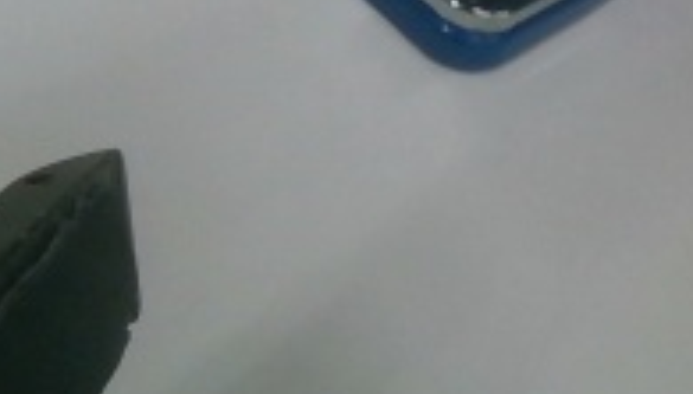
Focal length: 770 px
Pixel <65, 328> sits 8.0cm from the camera.
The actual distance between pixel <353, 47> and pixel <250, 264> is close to 6.9cm.
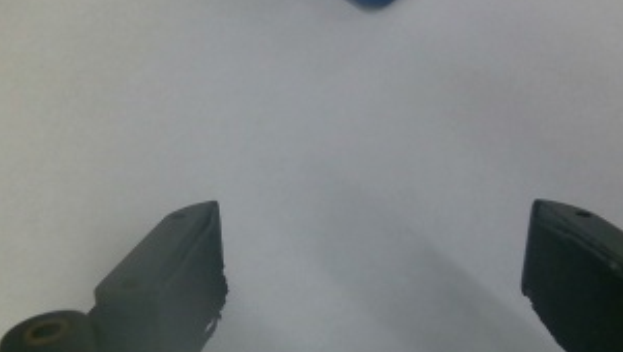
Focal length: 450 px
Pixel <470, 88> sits 15.8cm from the camera.
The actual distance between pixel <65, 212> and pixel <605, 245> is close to 16.3cm.
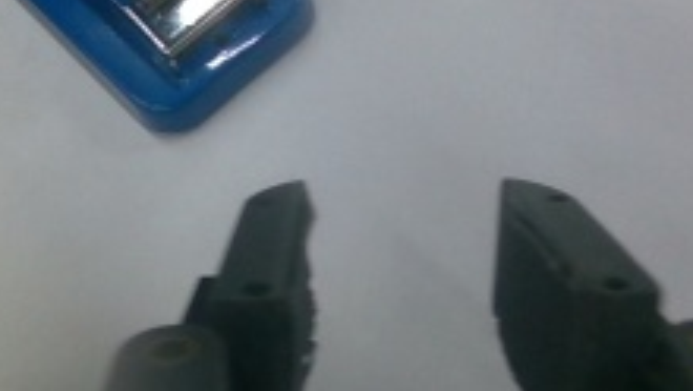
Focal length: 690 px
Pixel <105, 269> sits 15.0cm from the camera.
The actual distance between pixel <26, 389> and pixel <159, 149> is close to 5.9cm.
